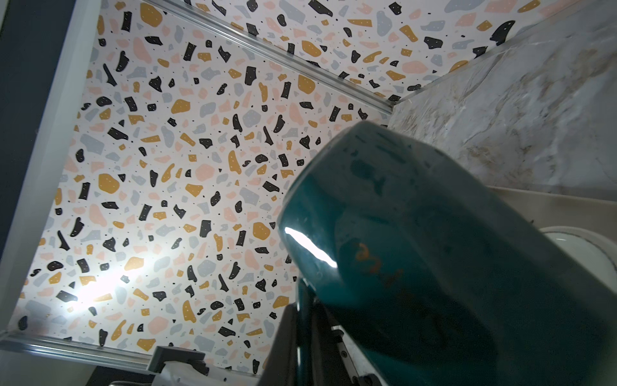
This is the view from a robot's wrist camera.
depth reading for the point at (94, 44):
639 millimetres.
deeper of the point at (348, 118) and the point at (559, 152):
The point at (348, 118).
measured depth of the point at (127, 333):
705 millimetres.
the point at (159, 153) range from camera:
700 millimetres.
